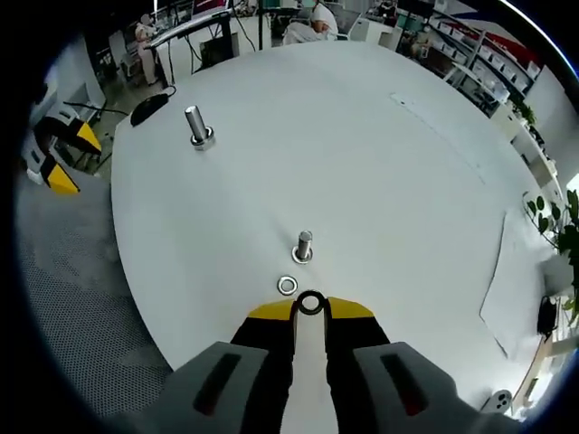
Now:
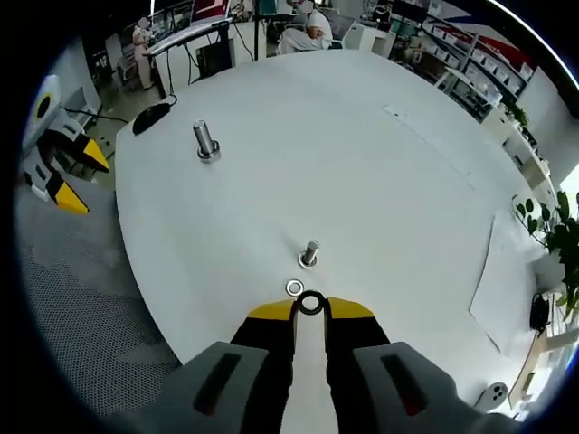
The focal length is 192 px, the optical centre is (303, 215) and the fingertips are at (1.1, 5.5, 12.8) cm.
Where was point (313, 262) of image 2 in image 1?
[308, 257]
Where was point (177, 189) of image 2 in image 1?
[170, 178]
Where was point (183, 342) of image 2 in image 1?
[173, 345]
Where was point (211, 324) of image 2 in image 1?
[202, 325]
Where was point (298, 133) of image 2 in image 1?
[298, 119]
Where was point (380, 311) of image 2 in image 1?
[380, 311]
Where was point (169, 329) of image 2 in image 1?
[160, 331]
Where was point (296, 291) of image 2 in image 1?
[290, 288]
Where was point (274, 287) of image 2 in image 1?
[266, 284]
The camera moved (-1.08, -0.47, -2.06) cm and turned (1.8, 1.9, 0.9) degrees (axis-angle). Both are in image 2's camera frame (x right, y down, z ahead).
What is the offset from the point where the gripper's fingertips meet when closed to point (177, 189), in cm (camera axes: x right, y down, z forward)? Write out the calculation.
Same point in image 1: (170, 178)
Lens distortion: too large to triangulate
Depth ≈ 23.9 cm
Right of the camera ≈ -18.8 cm
Down from the camera ≈ -3.9 cm
Offset = (right, down, depth) - fingertips = (-18.8, -3.9, 23.9) - (1.1, 5.5, 12.8) = (-19.9, -9.4, 11.1) cm
Between the fingers? no
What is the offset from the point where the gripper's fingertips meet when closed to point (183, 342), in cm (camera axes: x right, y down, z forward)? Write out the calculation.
Same point in image 1: (173, 345)
Lens distortion: too large to triangulate
Depth ≈ 15.2 cm
Right of the camera ≈ -14.0 cm
Down from the camera ≈ 14.8 cm
Offset = (right, down, depth) - fingertips = (-14.0, 14.8, 15.2) - (1.1, 5.5, 12.8) = (-15.1, 9.3, 2.4) cm
Between the fingers? no
